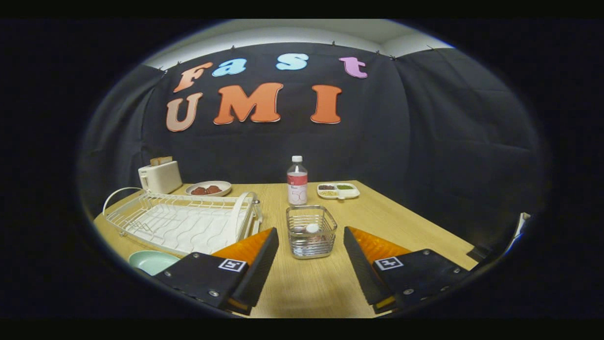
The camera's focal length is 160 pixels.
Query: i need the depth for the wooden table at (404, 227)
[A] 32 cm
[B] 48 cm
Result: [A]
Query: i need the depth for the white dish rack at (182, 221)
[A] 113 cm
[B] 31 cm
[C] 48 cm
[D] 74 cm
Result: [B]
Query: i need the depth for the surface at (318, 197)
[A] 56 cm
[B] 35 cm
Result: [A]
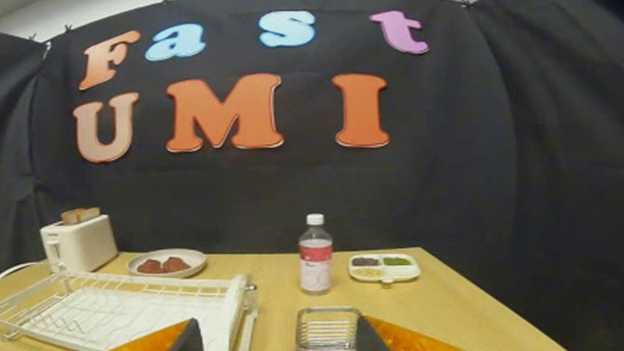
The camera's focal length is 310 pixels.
Query: i need the depth for the surface at (114, 343)
[A] 55 cm
[B] 29 cm
Result: [B]
Query: i need the depth for the surface at (249, 169)
[A] 82 cm
[B] 51 cm
Result: [A]
Query: i need the depth for the dish rack at (111, 310)
[A] 40 cm
[B] 18 cm
[C] 87 cm
Result: [A]
